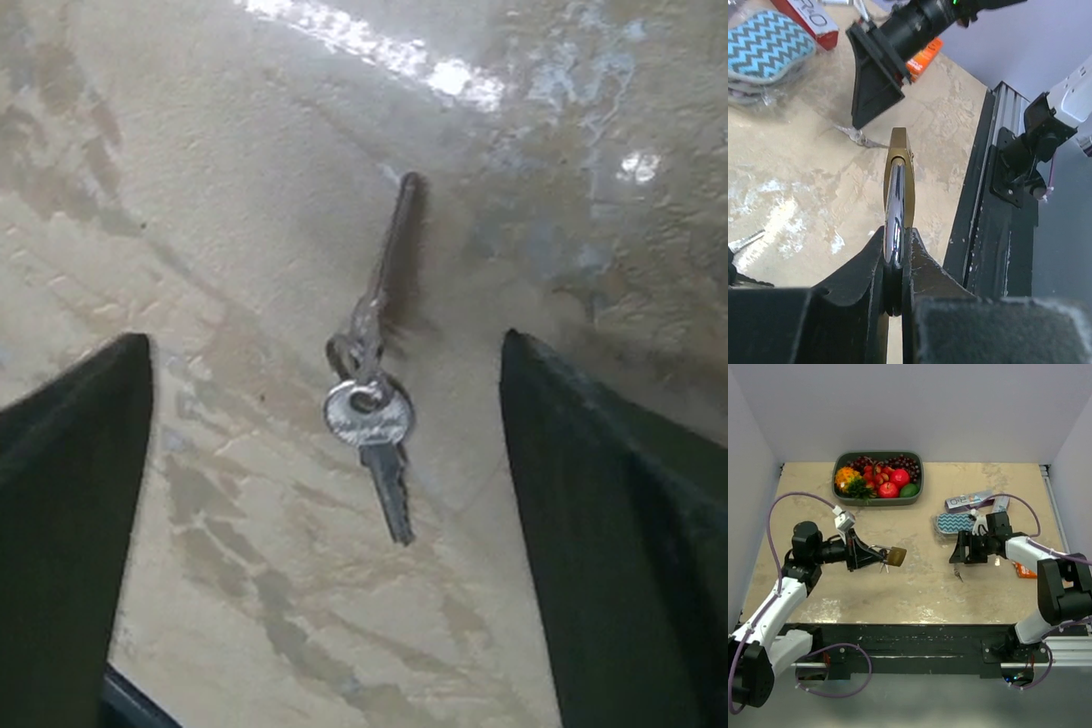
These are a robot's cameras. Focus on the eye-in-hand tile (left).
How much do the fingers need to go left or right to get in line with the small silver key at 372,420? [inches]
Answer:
right by 0.4 inches
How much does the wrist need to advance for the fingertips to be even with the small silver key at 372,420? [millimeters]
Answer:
8 millimeters
